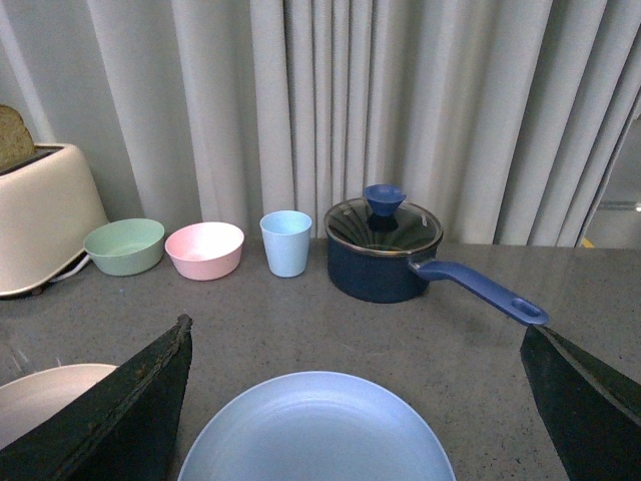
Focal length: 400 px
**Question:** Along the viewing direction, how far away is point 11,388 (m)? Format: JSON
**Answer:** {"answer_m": 0.382}

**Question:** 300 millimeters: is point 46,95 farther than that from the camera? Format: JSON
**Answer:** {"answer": true}

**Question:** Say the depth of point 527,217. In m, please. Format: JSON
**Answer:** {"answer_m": 0.676}

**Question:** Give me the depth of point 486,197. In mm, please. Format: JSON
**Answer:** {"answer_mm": 657}

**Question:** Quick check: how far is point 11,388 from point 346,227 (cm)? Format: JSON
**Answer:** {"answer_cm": 41.2}

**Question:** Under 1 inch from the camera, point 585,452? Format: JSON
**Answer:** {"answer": false}

